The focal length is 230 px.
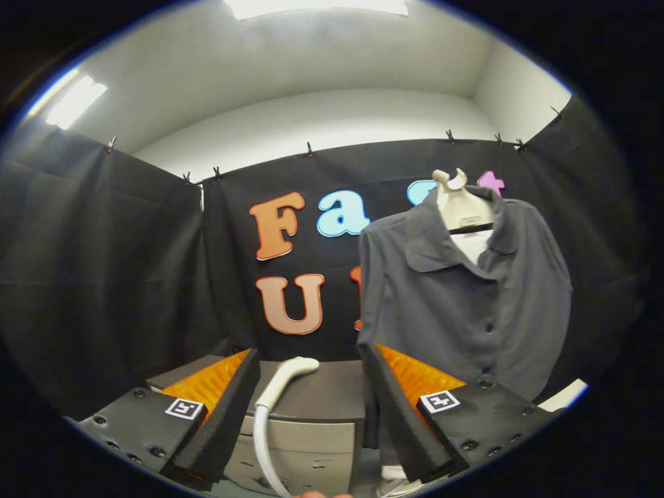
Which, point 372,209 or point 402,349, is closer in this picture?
point 402,349

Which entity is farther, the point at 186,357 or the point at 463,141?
the point at 463,141

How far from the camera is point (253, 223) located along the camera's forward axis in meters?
1.080

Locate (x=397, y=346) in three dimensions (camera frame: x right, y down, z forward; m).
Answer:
(0.104, 0.169, 0.310)

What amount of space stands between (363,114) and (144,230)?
1.738 m

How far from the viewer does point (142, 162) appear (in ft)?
2.294

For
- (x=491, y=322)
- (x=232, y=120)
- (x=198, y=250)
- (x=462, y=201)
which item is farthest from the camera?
(x=232, y=120)

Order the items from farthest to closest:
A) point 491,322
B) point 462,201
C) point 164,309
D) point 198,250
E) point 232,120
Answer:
point 232,120 > point 198,250 > point 164,309 > point 462,201 > point 491,322

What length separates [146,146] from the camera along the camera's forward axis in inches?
70.20

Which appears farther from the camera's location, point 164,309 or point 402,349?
point 164,309

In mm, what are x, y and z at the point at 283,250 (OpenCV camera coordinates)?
(-222, 5, 1034)

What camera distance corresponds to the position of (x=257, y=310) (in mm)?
1033

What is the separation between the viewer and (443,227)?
1.133 ft

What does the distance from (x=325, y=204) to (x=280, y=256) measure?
353 mm

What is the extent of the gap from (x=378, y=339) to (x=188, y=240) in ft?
3.429

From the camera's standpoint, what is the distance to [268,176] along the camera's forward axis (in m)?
1.112

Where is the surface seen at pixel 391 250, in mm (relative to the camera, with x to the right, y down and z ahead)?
(100, 3, 371)

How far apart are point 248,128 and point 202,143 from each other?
1.578 ft

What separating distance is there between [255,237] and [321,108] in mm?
1409

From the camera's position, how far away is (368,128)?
4.797ft

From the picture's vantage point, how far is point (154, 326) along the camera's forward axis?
0.624 m

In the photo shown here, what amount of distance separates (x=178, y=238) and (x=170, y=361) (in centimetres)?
65.4

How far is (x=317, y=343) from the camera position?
38.37 inches
